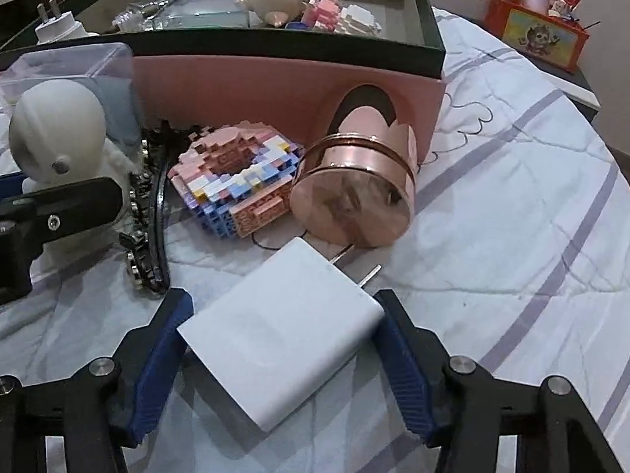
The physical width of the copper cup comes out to 4.1 cm.
